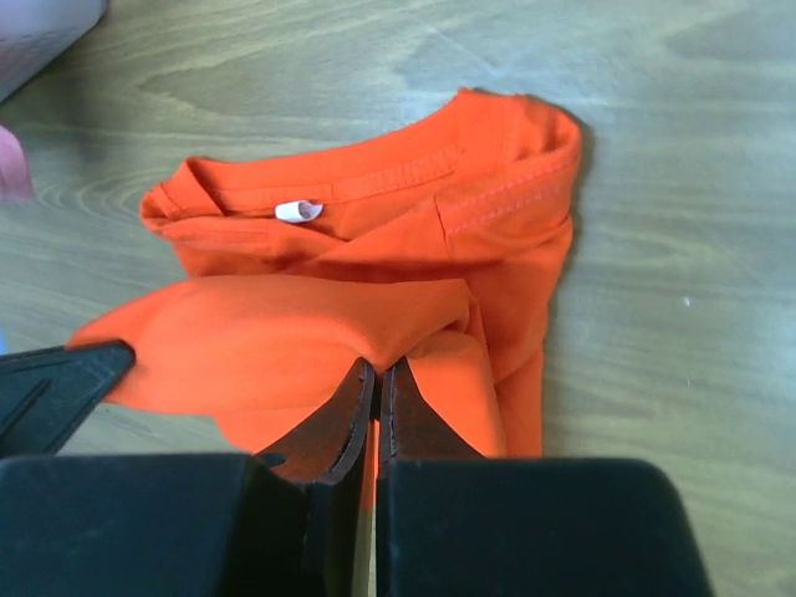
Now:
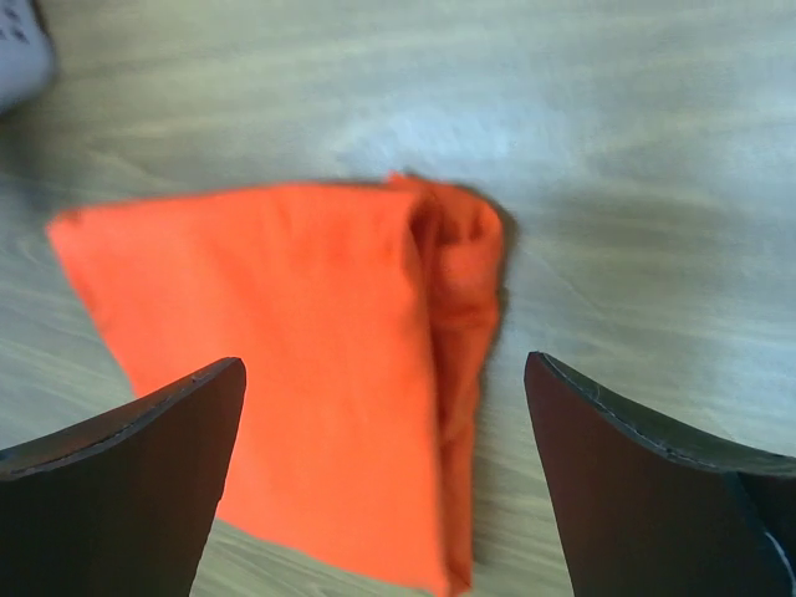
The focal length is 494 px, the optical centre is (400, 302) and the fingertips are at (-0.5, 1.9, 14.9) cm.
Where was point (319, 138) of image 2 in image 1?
[379, 56]
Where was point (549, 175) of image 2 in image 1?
[624, 67]
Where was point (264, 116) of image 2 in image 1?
[321, 37]
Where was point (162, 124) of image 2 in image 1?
[214, 56]
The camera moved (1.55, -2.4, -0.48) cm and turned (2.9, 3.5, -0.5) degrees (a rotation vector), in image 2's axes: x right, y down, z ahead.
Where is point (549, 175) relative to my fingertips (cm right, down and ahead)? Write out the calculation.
In image 1: (624, 67)
Lens distortion: small
With the camera's turn undone = (624, 67) rotated by (-2.9, -3.5, 0.5) degrees = (586, 104)
Disparity in y = 104 - 175 = -71 px
Pixels from centre = 104 - 302 = -198 px
Depth = (focal length * move down - pixels from centre * move ahead) / disparity = (494 * (-2.4) - (-198) * (-0.48)) / (-71) = (-1185.6 - 95.04) / (-71) = -1280.64 / (-71) = 18.0 cm
Right of the camera = (x - centre x) * depth / focal length = (549 - 400) * 18.0 / 494 = 5.4 cm
Down from the camera = (y - centre y) * depth / focal length = (175 - 302) * 18.0 / 494 = -4.6 cm
From the fingertips = (right, down, depth) - fingertips = (5.4, -4.6, 18.0) - (-0.5, 1.9, 14.9) = (5.9, -6.5, 3.1) cm
Between the fingers? no
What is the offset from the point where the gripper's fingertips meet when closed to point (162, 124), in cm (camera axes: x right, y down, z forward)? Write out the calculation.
In image 1: (214, 56)
Lens distortion: small
With the camera's turn undone = (214, 56) rotated by (-2.9, -3.5, 0.5) degrees = (186, 79)
Disparity in y = 79 - 124 = -45 px
Pixels from centre = 79 - 302 = -223 px
Depth = (focal length * move down - pixels from centre * move ahead) / disparity = (494 * (-2.4) - (-223) * (-0.48)) / (-45) = (-1185.6 - 107.04) / (-45) = -1292.64 / (-45) = 28.7 cm
Right of the camera ≈ -14.0 cm
Down from the camera ≈ -10.4 cm
From the fingertips = (right, down, depth) - fingertips = (-14.0, -10.4, 28.7) - (-0.5, 1.9, 14.9) = (-13.5, -12.3, 13.8) cm
Between the fingers? no
